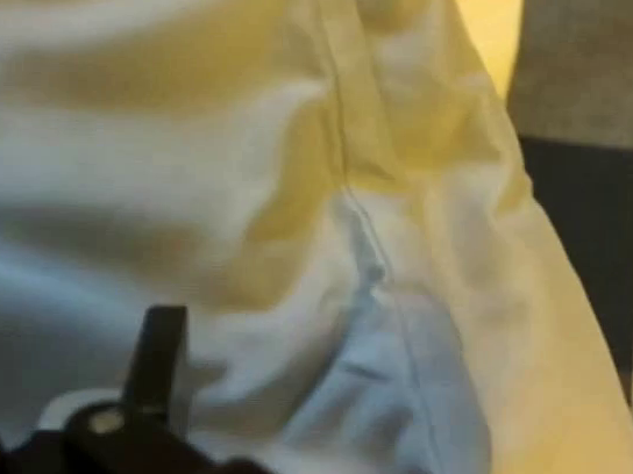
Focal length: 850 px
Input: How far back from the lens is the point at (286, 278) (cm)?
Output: 21.4 centimetres
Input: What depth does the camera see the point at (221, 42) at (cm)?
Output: 21.7 centimetres
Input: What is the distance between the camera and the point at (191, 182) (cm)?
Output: 20.8 centimetres
